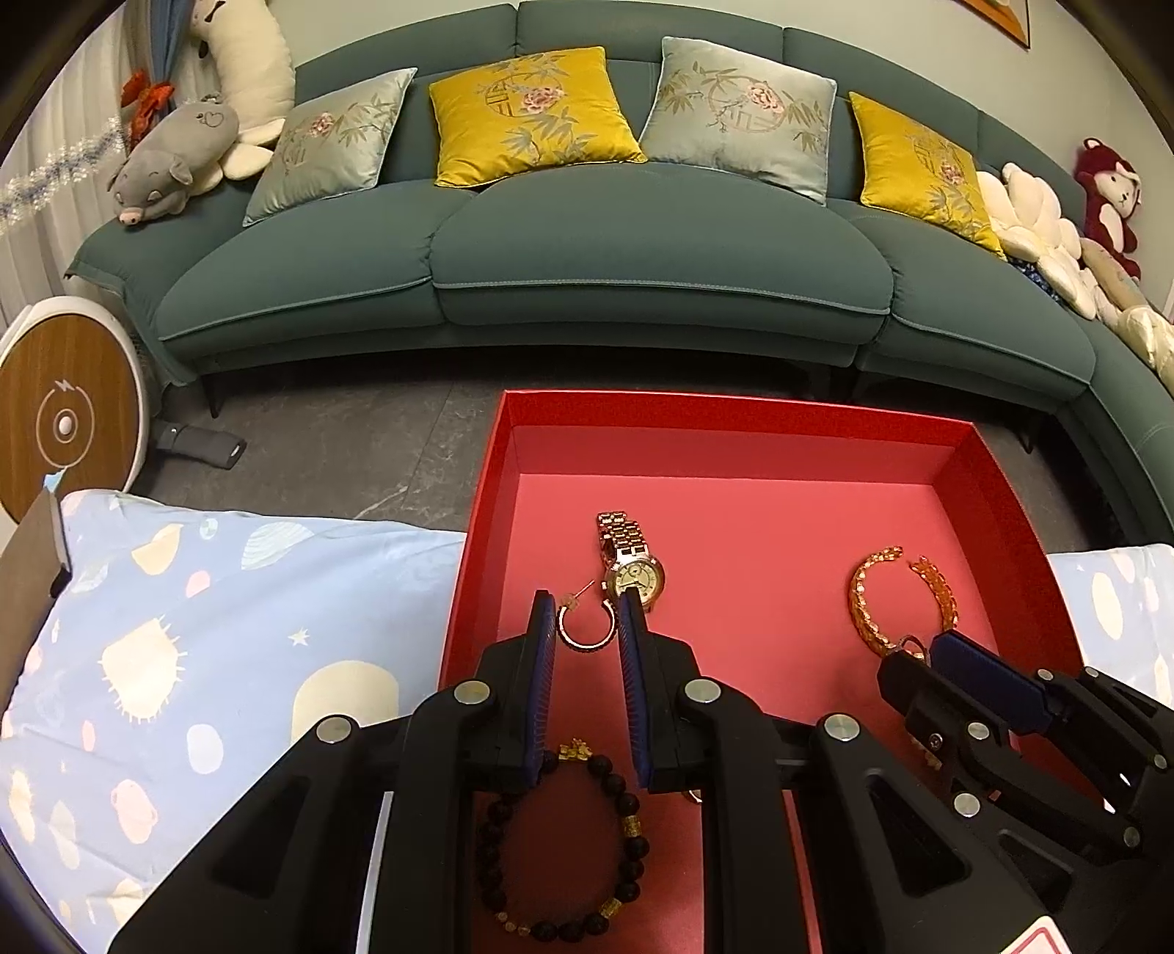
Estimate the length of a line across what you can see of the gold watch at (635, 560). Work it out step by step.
Actual size ≈ 2.0 cm
Edges: (603, 563), (657, 559)
Apparent size = sqrt((657 - 603)^2 + (563 - 559)^2) = 54 px
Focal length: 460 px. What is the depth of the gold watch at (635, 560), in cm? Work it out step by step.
Distance = focal length * actual size / apparent size = 460 * 2.0 / 54 = 17.0 cm
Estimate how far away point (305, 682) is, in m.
0.145
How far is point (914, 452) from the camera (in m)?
0.193
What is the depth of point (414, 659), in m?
0.155
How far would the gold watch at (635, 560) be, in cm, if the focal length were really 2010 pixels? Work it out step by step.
Distance = focal length * actual size / apparent size = 2010 * 2.0 / 54 = 74.4 cm
